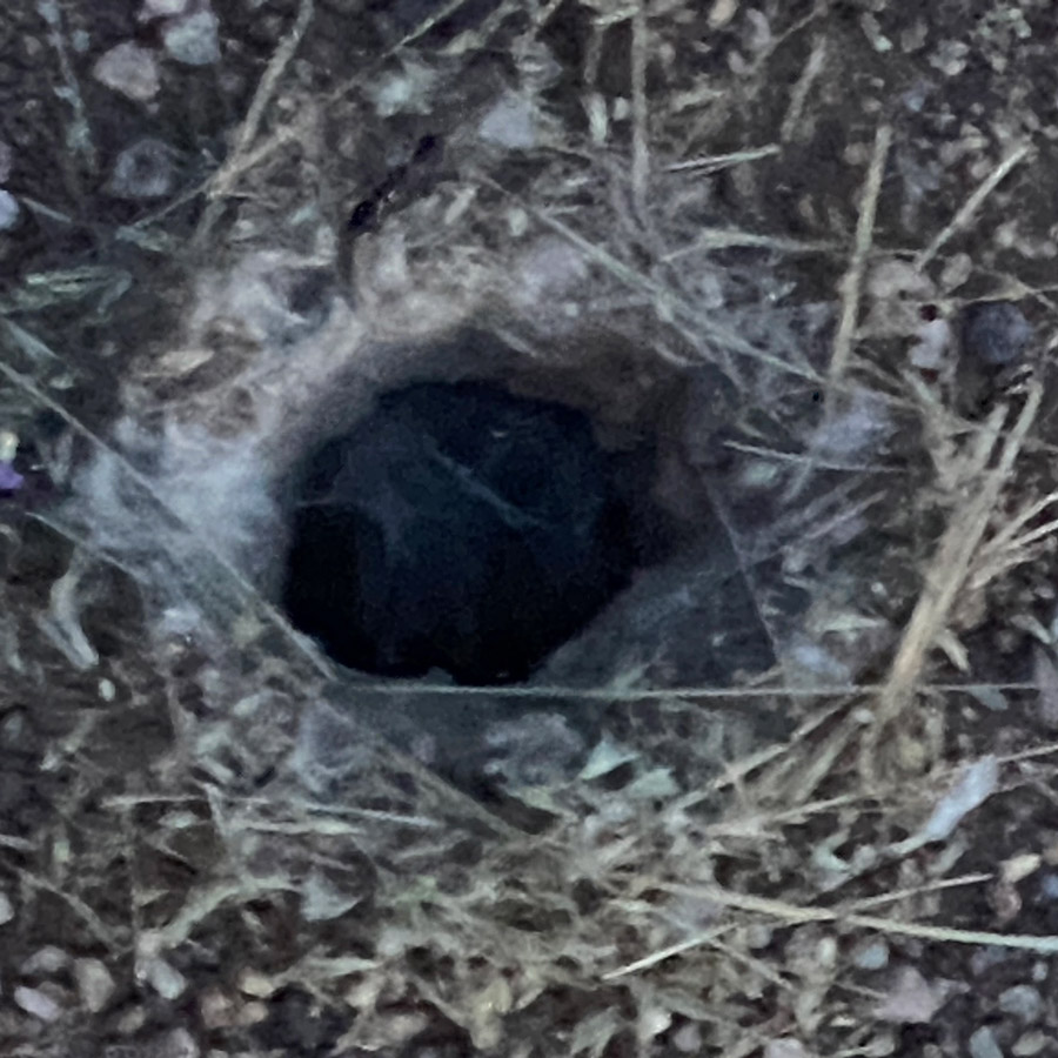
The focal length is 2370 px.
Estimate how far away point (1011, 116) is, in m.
0.177
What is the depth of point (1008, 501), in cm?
17.5
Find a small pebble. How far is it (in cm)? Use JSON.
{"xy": [995, 333], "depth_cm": 17.6}
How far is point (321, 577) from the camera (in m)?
0.187
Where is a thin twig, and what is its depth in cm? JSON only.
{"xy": [950, 574], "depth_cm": 17.3}
